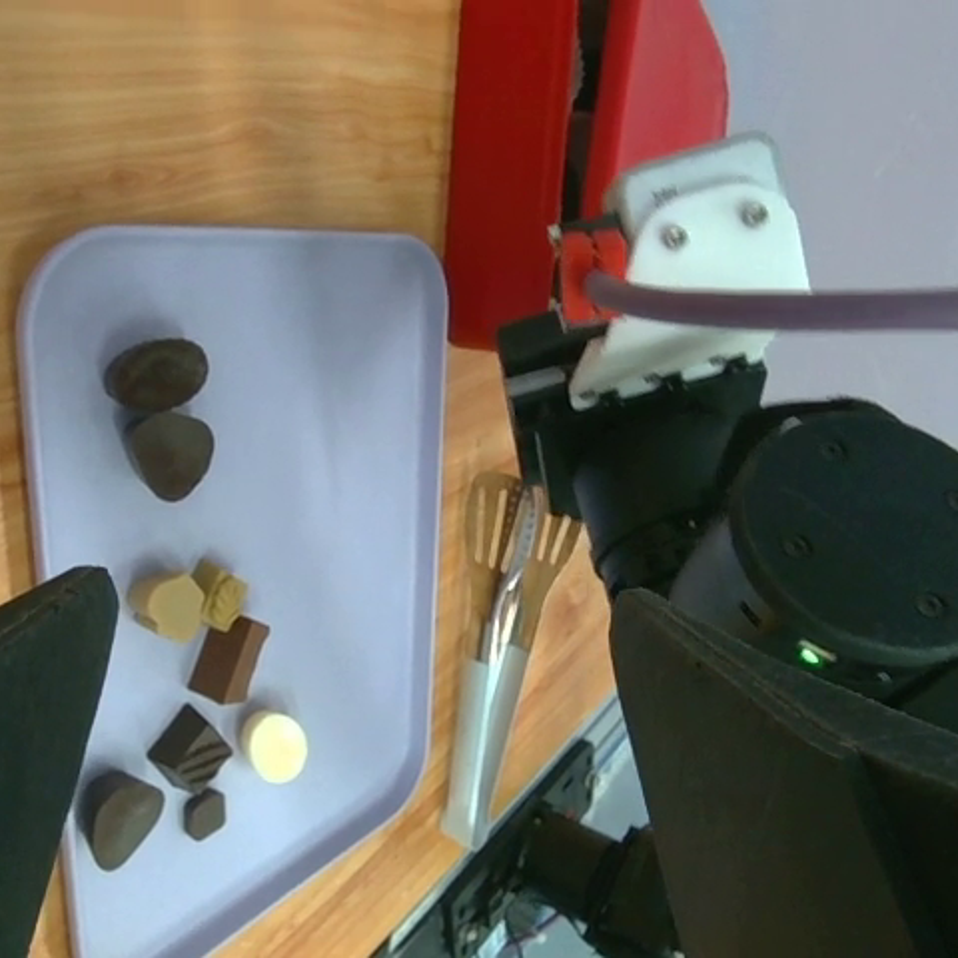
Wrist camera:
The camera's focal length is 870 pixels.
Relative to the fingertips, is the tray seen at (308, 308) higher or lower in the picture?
Higher.
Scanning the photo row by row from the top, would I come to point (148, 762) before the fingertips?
No.
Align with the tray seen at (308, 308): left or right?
Left.
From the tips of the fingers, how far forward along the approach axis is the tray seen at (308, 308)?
211 mm.
